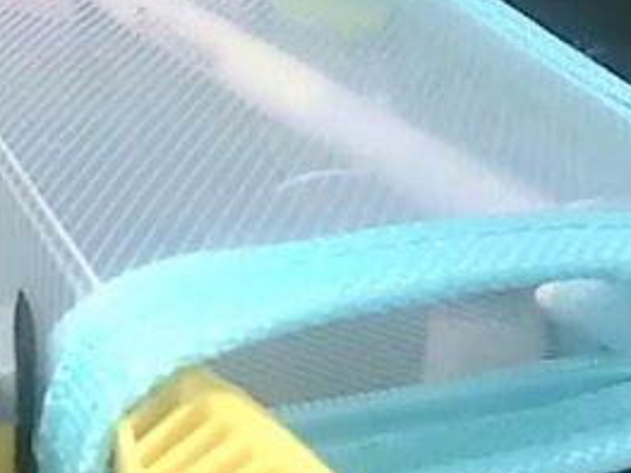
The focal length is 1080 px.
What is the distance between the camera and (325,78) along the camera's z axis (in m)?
0.225

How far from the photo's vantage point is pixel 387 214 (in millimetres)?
195

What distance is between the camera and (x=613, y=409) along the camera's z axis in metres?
0.162

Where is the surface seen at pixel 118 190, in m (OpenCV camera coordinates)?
(-0.034, -0.008, 0.186)

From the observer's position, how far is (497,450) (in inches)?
5.97

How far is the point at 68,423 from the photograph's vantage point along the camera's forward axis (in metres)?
0.118

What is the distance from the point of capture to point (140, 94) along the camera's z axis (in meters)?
0.210

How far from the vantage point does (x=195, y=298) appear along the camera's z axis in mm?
123

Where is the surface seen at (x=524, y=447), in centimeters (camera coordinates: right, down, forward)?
(2.8, 2.8, 15.3)

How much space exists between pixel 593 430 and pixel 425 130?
7.6cm

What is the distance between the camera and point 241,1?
243mm

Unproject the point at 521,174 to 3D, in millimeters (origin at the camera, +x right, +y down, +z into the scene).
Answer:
(38, -12, 207)

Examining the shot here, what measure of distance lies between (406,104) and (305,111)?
0.021 m

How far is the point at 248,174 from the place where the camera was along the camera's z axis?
198mm

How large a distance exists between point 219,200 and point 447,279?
0.209 ft

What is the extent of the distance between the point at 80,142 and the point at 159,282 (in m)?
0.078

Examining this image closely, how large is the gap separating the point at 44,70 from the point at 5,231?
0.066m
